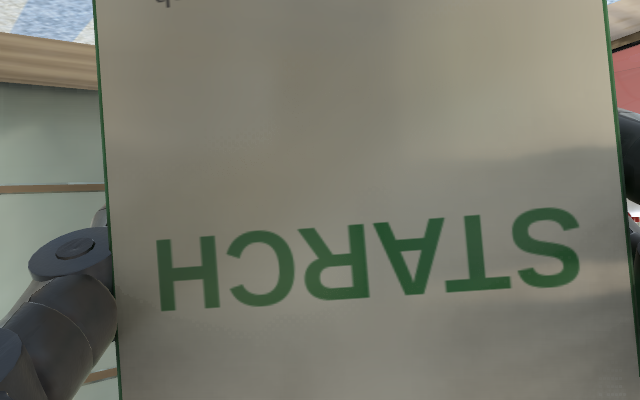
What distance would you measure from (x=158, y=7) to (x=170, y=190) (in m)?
0.036

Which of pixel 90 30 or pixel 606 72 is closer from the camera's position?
pixel 606 72

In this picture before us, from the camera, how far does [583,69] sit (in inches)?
3.82

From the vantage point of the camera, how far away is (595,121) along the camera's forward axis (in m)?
0.097

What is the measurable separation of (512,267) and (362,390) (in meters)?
0.036

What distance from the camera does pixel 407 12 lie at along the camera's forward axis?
0.101 meters

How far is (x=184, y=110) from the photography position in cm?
10.4

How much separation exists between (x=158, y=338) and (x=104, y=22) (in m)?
0.063

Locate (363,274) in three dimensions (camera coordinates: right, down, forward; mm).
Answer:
(8, 14, 100)

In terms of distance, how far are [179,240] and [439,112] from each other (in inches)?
2.17

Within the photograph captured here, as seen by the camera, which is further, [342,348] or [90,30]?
[90,30]

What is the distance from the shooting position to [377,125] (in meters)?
0.101

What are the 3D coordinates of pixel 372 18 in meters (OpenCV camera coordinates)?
(0.010, -0.034, 0.101)

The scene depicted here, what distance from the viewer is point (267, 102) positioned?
0.337ft

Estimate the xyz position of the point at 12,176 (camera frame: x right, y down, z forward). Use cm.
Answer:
(-22.9, -1.7, 39.8)

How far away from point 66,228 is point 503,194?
0.396m

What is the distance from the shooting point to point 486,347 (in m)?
0.098

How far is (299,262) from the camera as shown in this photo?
101mm

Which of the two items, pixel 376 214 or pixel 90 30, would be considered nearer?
pixel 376 214

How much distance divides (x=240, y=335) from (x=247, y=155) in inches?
1.35

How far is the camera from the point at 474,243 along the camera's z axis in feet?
0.322
